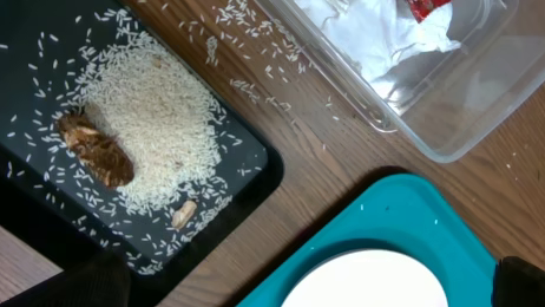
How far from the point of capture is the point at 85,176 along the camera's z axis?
339 mm

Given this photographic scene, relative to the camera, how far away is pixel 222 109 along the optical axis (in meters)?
0.337

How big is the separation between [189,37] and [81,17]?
0.081 meters

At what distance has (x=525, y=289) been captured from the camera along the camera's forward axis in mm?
78

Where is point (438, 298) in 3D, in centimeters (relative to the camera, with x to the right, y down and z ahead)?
(17.4, 15.2, 39.1)

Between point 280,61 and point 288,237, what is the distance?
16.7 cm

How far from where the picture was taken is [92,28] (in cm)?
31.3

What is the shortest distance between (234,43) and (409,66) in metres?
0.161

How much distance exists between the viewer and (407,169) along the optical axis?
0.372 meters

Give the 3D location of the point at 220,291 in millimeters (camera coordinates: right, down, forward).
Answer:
(-49, 132, 381)

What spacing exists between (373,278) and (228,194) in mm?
172

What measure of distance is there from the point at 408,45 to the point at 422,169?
127mm

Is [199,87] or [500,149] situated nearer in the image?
[199,87]

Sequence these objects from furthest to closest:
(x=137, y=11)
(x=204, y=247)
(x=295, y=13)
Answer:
(x=204, y=247) > (x=137, y=11) > (x=295, y=13)

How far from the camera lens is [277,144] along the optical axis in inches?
13.90

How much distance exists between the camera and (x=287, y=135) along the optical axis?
35.2 centimetres

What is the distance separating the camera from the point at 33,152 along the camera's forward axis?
33.2 cm

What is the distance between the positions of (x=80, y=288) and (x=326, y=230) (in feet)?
1.001

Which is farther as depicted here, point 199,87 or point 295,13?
point 199,87

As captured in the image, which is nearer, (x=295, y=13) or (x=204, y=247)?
(x=295, y=13)

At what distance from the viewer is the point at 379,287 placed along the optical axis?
15.42 inches

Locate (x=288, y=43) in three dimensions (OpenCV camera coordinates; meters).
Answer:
(0.014, -0.097, 0.332)

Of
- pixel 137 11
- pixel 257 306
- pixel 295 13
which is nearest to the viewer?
pixel 295 13
